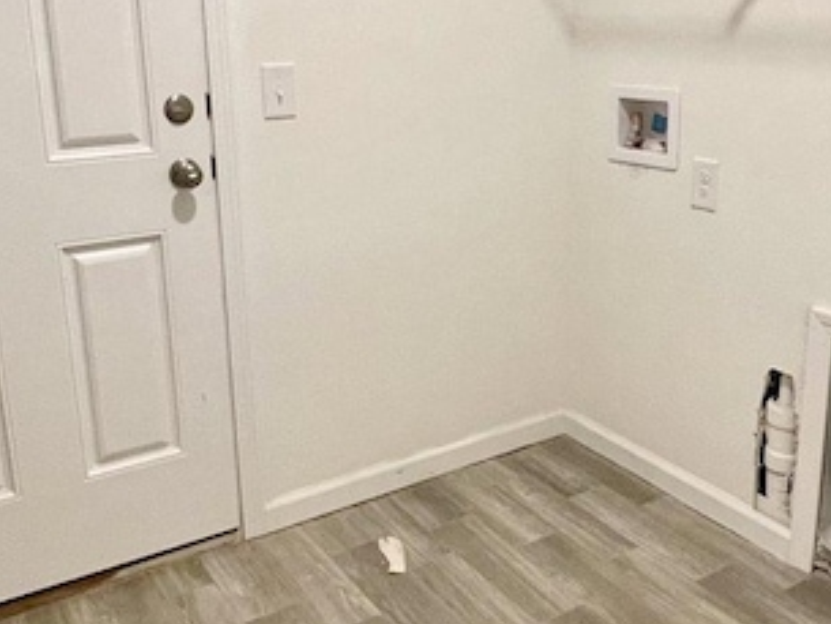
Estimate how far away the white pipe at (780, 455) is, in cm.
218.8
